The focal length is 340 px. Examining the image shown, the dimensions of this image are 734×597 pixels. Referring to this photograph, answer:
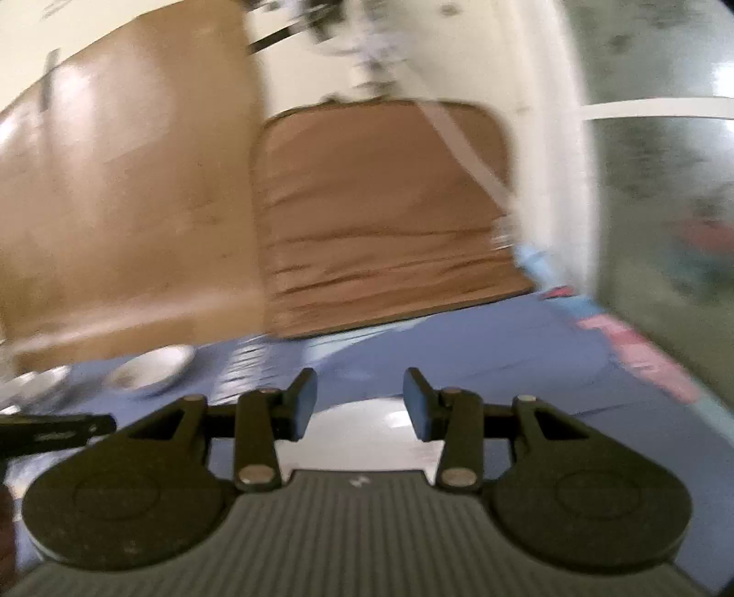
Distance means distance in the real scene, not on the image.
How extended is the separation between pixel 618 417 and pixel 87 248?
2.412 ft

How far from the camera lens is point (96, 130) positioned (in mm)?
391

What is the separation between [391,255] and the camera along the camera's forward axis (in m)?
0.494

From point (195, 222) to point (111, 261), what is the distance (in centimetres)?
18.0

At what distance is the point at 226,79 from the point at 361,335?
0.407 meters

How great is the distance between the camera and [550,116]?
16.74 inches

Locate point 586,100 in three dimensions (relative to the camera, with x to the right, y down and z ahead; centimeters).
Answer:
(34.7, -29.2, 36.8)

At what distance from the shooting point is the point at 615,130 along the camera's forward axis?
13.24 inches

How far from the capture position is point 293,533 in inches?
1.64

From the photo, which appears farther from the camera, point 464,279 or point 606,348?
point 464,279

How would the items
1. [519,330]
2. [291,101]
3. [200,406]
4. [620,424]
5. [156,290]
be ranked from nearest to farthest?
[200,406] → [620,424] → [519,330] → [291,101] → [156,290]

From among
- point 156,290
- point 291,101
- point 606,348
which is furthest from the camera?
point 156,290

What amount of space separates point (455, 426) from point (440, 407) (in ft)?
0.053

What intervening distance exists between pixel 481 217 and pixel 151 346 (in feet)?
1.884

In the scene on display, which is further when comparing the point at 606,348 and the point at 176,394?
the point at 176,394

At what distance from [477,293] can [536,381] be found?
7.73 inches

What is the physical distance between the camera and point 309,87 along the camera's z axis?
0.424 meters

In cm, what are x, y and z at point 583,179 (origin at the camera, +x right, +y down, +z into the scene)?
(36.0, -18.2, 43.7)

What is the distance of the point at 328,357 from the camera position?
34.8cm

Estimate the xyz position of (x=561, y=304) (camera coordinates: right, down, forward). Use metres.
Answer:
(0.241, 0.012, 0.352)

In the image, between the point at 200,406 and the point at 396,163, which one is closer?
the point at 200,406

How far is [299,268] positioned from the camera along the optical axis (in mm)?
493

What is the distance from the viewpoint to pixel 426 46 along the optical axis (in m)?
0.417
